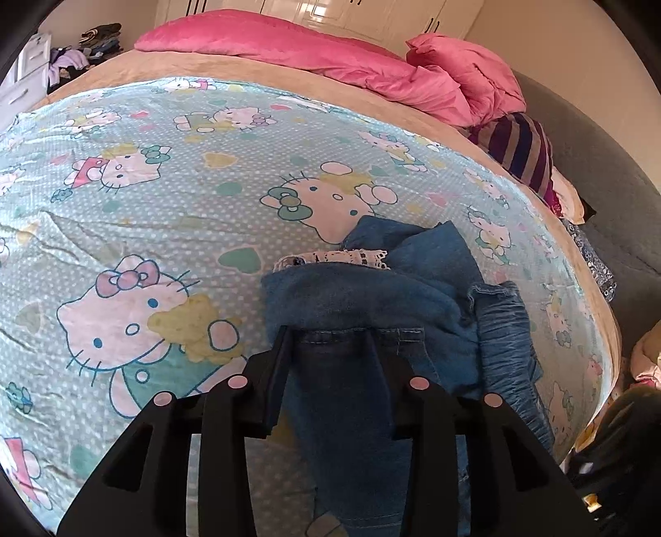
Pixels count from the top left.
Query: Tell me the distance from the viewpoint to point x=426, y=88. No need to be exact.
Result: approximately 59cm
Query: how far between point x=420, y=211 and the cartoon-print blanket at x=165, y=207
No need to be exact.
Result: approximately 25cm
